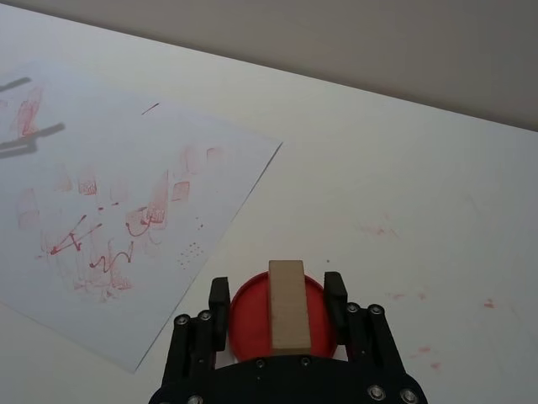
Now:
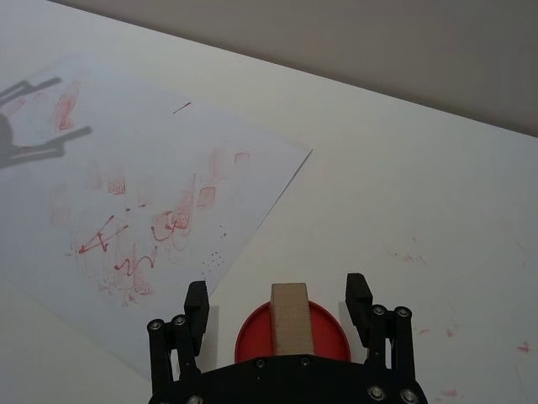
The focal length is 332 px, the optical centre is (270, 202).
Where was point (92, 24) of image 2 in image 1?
[51, 34]
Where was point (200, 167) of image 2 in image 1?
[172, 163]
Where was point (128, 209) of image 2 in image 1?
[100, 208]
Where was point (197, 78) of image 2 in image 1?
[164, 81]
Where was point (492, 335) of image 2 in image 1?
[460, 297]
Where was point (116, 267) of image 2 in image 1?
[91, 265]
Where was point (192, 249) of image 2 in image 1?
[170, 241]
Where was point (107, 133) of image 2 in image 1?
[74, 136]
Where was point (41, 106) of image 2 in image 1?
[1, 113]
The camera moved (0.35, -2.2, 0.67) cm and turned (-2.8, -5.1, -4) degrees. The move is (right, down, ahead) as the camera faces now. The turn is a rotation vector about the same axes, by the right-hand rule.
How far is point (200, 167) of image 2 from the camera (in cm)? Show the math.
Match in image 1: (172, 163)
Lens distortion: small
Corrected for the turn = (172, 163) rotated by (2.8, 5.1, 4) degrees = (206, 142)
Parallax in y = 142 - 167 = -25 px
Pixels from centre = 142 - 202 = -60 px
Depth = (focal length × move down - pixels from centre × move ahead) / parallax = (332 × (-2.2) - (-60) × 0.67) / (-25) = (-730.4 - (-40.2)) / (-25) = -690.2 / (-25) = 27.6 cm
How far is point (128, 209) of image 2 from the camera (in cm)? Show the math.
Match in image 1: (100, 208)
Lens distortion: small
Corrected for the turn = (100, 208) rotated by (2.8, 5.1, 4) degrees = (136, 181)
Parallax in y = 181 - 209 = -28 px
Pixels from centre = 181 - 202 = -21 px
Depth = (focal length × move down - pixels from centre × move ahead) / parallax = (332 × (-2.2) - (-21) × 0.67) / (-28) = (-730.4 - (-14.07)) / (-28) = -716.33 / (-28) = 25.6 cm
